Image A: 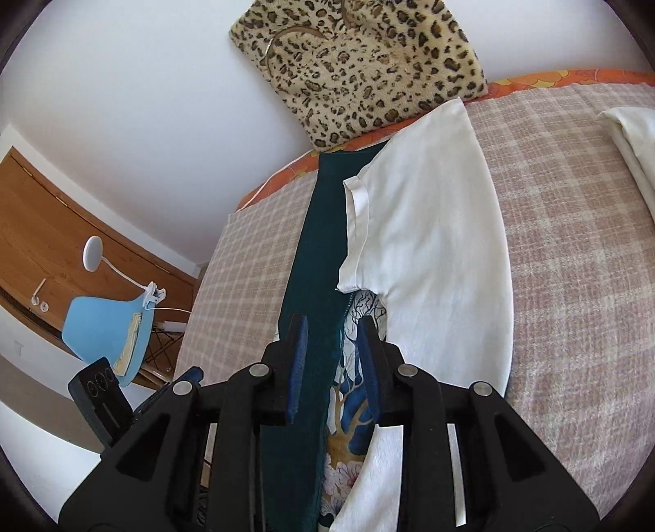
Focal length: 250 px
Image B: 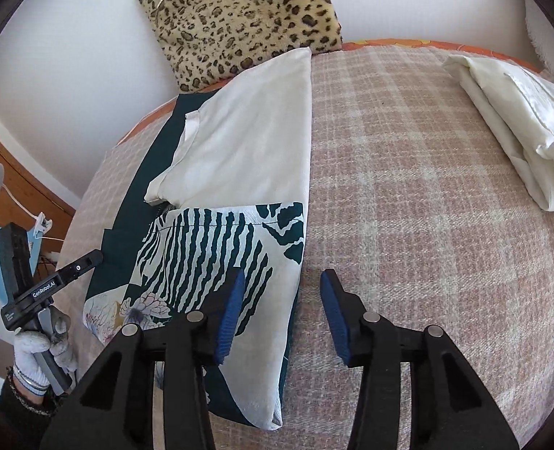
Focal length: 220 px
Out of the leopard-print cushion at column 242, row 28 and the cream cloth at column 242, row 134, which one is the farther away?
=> leopard-print cushion
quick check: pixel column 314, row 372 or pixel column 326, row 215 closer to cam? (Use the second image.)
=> pixel column 314, row 372
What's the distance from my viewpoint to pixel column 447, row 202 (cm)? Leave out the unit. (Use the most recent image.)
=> 11.4
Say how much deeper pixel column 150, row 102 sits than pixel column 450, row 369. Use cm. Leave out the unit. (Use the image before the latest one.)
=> 34.6
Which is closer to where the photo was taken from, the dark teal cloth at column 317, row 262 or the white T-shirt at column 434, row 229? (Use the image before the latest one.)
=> white T-shirt
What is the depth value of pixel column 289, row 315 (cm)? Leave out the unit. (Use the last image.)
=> 11.0
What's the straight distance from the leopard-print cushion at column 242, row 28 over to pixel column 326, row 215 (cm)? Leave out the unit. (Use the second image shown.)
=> 38.7
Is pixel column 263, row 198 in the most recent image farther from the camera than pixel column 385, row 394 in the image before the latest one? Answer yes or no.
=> yes
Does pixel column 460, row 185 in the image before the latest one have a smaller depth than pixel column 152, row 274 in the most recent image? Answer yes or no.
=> no
